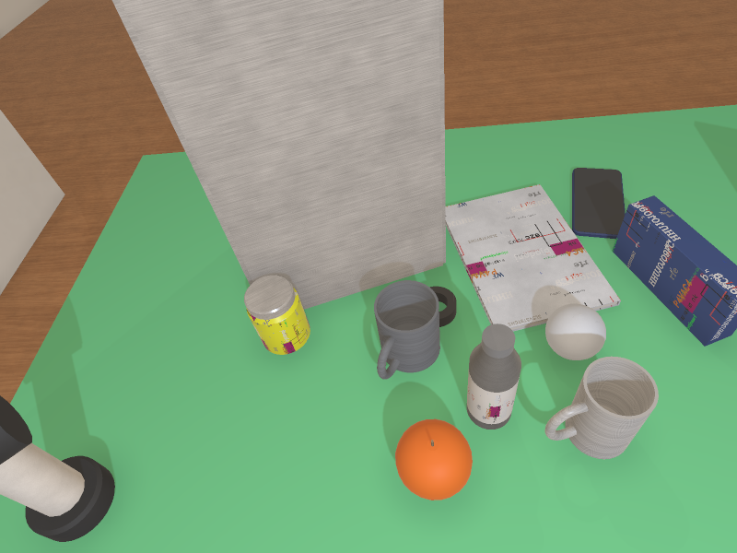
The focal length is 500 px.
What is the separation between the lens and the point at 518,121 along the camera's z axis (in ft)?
6.419

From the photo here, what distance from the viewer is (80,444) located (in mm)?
613

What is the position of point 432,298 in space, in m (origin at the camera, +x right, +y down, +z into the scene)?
(0.076, 0.026, 0.590)

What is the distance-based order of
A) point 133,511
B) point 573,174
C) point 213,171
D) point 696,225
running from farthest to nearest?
1. point 573,174
2. point 696,225
3. point 133,511
4. point 213,171

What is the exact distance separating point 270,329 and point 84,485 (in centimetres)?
25.8

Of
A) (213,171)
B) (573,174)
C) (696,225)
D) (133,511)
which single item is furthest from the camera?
(573,174)

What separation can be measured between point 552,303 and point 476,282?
0.101m

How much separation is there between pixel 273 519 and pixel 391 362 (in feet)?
0.701

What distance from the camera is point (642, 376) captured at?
0.484m

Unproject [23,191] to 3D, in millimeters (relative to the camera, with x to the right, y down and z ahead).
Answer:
(-1245, -308, 1802)

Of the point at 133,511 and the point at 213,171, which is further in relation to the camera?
the point at 133,511

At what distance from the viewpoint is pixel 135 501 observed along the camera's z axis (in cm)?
55.9

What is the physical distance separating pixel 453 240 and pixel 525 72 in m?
1.743

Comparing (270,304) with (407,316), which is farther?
(407,316)

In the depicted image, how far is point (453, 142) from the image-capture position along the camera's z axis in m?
0.911

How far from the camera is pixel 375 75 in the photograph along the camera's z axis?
0.484 m

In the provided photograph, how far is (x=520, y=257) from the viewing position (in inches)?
27.70

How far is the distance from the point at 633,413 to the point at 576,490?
0.100 metres

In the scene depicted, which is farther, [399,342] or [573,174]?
[573,174]

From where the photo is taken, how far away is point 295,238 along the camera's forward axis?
605mm

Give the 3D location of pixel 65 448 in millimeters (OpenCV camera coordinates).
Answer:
(-371, 211, 613)

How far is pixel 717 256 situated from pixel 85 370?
808 millimetres

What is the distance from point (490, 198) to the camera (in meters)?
0.788
